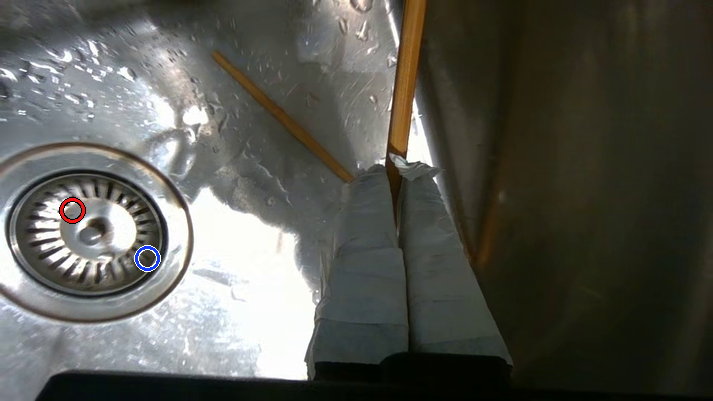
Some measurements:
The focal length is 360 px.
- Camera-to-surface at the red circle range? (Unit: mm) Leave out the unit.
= 230
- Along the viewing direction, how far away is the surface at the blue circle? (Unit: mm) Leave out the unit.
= 243
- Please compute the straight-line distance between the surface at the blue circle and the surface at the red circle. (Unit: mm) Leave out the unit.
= 54
